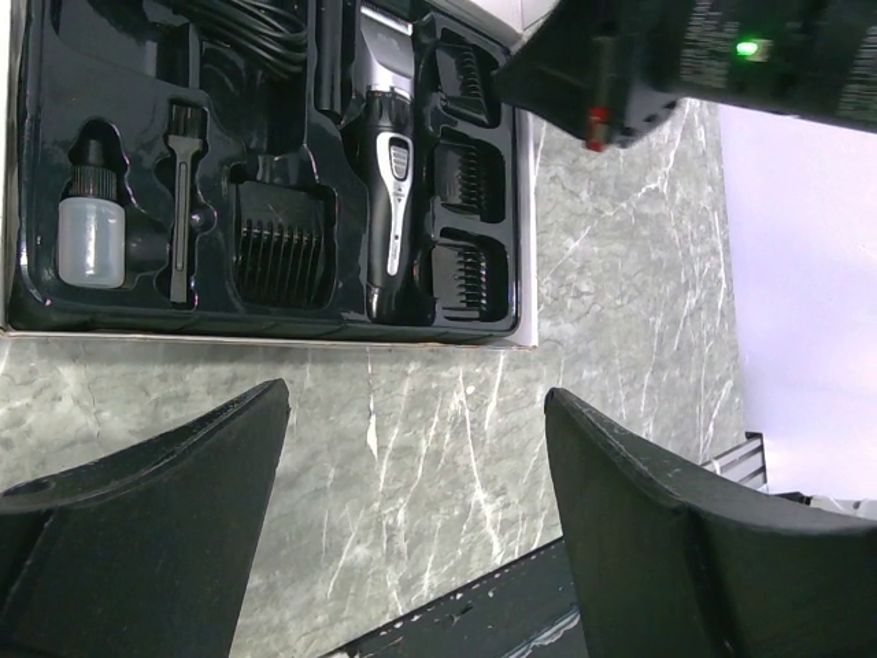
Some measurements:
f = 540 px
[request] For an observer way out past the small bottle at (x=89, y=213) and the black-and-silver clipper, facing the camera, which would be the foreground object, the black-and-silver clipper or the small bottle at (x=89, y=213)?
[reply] the black-and-silver clipper
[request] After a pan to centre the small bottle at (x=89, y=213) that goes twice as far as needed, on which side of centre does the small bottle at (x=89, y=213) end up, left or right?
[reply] right
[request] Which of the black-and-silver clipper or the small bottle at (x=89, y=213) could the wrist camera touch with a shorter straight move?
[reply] the small bottle
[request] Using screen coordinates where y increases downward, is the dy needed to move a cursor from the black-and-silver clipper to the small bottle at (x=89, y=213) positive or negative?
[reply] positive
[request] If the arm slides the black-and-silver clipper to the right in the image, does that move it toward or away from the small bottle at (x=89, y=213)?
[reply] away from
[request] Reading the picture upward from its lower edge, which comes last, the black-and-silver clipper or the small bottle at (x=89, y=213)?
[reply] the black-and-silver clipper
